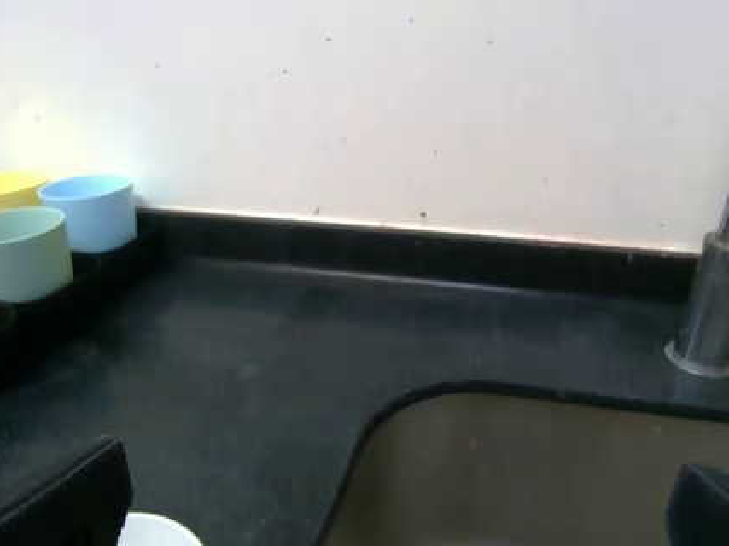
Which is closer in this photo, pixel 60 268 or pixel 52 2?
pixel 60 268

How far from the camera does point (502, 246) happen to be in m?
0.477

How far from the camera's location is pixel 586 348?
40.5 centimetres

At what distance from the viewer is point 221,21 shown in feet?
1.563

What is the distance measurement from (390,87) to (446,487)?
317 mm

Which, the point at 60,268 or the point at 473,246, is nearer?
the point at 60,268

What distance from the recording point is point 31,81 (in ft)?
1.805

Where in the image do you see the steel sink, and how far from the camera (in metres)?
(572, 470), 0.383 metres

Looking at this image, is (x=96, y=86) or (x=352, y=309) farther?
(x=96, y=86)

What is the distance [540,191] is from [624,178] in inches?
2.62

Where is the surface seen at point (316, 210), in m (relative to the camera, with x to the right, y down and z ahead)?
(-0.044, -0.058, 0.527)

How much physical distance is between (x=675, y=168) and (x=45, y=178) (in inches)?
22.69

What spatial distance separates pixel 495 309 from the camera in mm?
459

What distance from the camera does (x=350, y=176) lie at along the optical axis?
50.3 cm

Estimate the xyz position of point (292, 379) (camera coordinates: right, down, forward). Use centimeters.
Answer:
(-4.9, 7.4, 38.9)

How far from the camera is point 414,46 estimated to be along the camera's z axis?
1.459ft

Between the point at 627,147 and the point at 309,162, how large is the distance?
268 mm

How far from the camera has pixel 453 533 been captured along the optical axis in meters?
0.419
